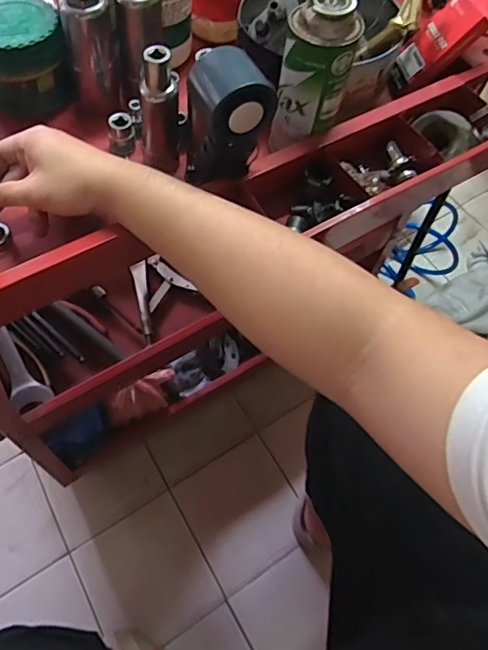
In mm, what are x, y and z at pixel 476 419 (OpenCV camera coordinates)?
(113, 44, 284)

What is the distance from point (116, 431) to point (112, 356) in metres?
0.279

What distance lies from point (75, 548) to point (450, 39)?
993 mm

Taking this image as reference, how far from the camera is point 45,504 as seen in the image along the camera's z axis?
3.393 feet

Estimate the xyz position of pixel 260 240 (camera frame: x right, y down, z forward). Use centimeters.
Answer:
(1.1, -6.3, 38.2)

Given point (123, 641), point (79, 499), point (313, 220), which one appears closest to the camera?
point (313, 220)

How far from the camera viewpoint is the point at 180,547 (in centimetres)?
103.7

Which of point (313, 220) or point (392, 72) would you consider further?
point (392, 72)

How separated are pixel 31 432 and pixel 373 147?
21.90 inches

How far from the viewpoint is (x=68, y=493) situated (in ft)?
3.427

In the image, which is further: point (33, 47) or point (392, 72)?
point (392, 72)

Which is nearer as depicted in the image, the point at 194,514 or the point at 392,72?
the point at 392,72

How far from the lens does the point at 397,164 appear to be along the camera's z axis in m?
0.559

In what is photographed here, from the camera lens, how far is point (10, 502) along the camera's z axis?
1.029 m

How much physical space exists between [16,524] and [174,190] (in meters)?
0.837

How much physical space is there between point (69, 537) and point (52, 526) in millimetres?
36

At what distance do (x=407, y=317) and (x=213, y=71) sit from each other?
0.241m

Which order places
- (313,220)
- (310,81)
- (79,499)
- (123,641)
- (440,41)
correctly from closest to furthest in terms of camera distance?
(310,81) < (313,220) < (440,41) < (123,641) < (79,499)

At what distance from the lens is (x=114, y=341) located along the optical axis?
0.784 m

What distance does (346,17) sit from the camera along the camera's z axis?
42.9 cm

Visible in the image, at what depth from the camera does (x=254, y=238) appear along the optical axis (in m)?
0.384

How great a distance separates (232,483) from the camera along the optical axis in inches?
42.46

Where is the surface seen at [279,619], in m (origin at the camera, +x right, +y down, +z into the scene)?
(0.054, 0.487, 1.006)
